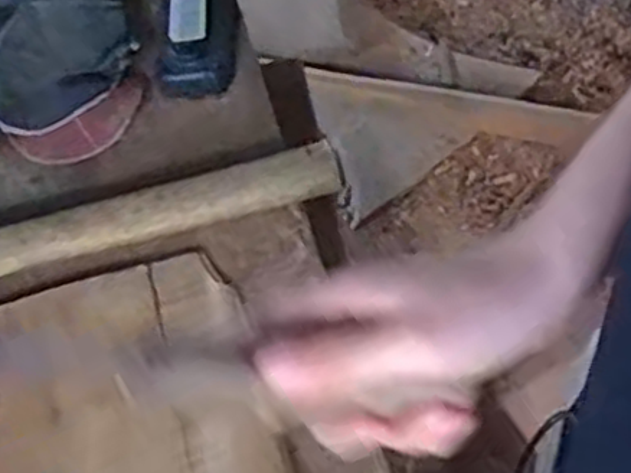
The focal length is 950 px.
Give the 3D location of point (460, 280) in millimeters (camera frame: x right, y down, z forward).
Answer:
(54, 16, 349)

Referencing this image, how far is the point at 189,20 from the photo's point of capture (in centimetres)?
64.4

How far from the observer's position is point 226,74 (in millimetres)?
637

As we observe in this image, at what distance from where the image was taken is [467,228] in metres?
1.417

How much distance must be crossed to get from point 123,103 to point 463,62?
3.459 feet

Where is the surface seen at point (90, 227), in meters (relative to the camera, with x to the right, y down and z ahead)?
(-0.133, -0.006, 0.573)

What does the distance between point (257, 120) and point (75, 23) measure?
0.477ft

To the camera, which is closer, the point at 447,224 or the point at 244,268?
the point at 244,268

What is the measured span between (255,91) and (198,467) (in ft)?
0.845

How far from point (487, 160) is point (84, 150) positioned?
96.3 centimetres

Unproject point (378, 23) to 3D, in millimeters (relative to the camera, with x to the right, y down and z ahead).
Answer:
(113, -382, 1674)

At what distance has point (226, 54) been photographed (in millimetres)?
638

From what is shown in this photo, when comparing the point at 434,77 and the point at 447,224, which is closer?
the point at 447,224

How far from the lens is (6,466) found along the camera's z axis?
50.0 cm

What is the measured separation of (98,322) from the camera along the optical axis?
0.551 meters

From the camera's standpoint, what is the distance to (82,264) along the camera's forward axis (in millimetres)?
576

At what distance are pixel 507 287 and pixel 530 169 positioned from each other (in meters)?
1.159

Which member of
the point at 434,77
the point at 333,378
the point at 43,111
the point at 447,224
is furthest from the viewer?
the point at 434,77

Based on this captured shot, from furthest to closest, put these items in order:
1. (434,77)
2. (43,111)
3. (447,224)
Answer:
(434,77)
(447,224)
(43,111)

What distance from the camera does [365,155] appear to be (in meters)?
1.536

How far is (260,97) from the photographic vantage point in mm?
638

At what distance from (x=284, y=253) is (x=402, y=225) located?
0.880 m
